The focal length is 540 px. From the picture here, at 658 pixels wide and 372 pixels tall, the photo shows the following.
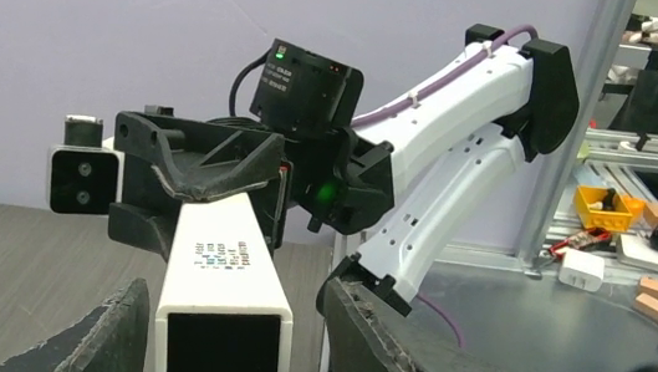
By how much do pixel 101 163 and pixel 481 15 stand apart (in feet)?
1.851

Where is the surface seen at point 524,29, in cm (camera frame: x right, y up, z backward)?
(19.1, 15.4, -57.4)

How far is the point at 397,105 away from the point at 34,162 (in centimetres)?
68.4

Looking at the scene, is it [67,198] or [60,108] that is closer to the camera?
[67,198]

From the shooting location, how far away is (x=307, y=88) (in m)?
0.343

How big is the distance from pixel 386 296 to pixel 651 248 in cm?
58.9

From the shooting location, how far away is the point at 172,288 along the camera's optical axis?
0.382 feet

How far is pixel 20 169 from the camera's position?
87.2 centimetres

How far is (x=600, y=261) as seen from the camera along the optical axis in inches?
32.85

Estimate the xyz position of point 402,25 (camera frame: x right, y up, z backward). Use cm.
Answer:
(9.3, 21.0, -74.1)

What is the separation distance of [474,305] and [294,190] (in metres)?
0.465

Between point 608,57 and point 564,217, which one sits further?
point 564,217

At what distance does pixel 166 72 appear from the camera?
0.784 metres

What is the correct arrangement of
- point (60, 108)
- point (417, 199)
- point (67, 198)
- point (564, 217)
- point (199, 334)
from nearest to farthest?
point (199, 334), point (67, 198), point (417, 199), point (60, 108), point (564, 217)

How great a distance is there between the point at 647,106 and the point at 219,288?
139.7cm

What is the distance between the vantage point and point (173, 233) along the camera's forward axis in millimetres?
268

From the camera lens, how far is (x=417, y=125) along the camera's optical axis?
0.457m

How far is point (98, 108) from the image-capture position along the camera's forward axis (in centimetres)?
81.4

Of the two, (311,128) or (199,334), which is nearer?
(199,334)

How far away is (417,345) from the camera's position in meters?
0.095

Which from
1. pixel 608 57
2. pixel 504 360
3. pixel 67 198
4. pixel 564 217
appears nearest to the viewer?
pixel 67 198

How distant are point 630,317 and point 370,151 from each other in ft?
1.817

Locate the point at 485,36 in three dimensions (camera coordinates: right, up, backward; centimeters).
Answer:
(14.4, 13.9, -53.6)
